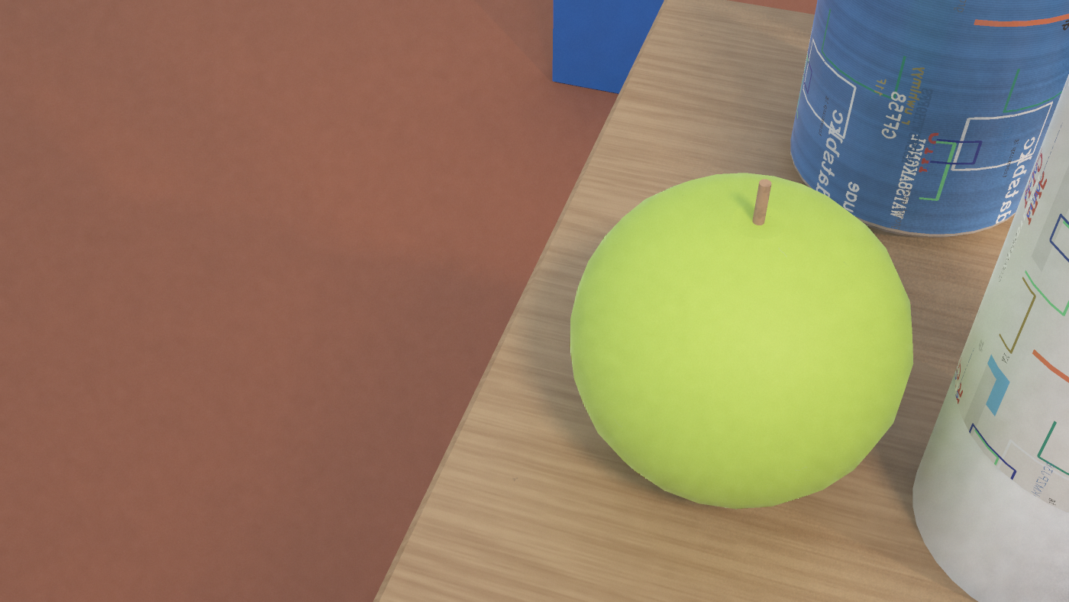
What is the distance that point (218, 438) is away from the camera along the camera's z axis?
1.277 m

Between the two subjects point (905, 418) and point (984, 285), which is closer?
point (905, 418)

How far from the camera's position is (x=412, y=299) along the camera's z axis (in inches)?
56.48

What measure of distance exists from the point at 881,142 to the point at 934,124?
0.016 metres

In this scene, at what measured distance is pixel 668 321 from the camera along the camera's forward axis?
0.231 m

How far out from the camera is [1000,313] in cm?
22.0

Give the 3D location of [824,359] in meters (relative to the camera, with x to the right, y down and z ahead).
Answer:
(0.057, 0.012, 0.227)

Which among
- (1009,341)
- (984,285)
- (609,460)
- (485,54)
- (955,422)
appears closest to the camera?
(1009,341)

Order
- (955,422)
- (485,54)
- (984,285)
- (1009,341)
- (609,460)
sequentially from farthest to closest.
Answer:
1. (485,54)
2. (984,285)
3. (609,460)
4. (955,422)
5. (1009,341)

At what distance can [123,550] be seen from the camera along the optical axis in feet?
3.853

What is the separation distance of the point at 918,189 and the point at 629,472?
0.121 m

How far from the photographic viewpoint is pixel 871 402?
0.235 metres

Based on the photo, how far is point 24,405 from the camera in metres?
1.312

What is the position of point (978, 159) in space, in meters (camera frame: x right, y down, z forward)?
(0.122, -0.039, 0.316)

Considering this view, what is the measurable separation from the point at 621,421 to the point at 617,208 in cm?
12.0

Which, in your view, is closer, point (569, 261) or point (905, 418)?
point (905, 418)

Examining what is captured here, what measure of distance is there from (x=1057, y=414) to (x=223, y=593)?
1.046m

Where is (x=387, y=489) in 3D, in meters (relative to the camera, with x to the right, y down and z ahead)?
(-0.157, 0.201, 1.229)

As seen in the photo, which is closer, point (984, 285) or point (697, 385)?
point (697, 385)

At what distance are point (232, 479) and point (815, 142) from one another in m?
1.014

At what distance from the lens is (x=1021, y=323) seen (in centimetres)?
21.3

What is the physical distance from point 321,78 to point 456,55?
0.216 metres

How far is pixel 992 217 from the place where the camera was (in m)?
0.335
